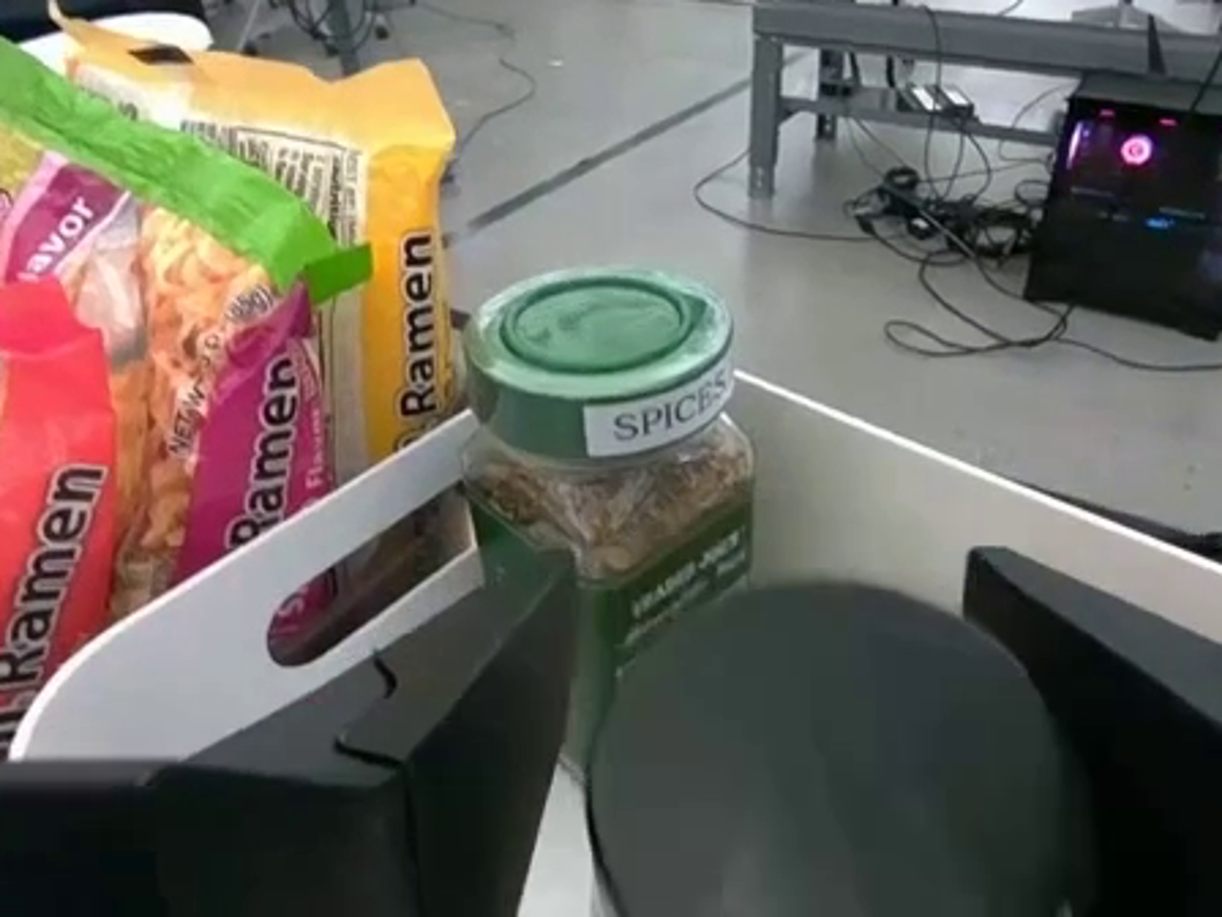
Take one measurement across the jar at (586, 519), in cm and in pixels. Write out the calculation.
Actual size ≈ 5.1 cm
Endpoints: (475, 519), (748, 519)
Size in the image = 748 - 475 = 273 px
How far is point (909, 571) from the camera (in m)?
0.173
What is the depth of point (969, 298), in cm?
212.8
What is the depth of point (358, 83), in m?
0.161
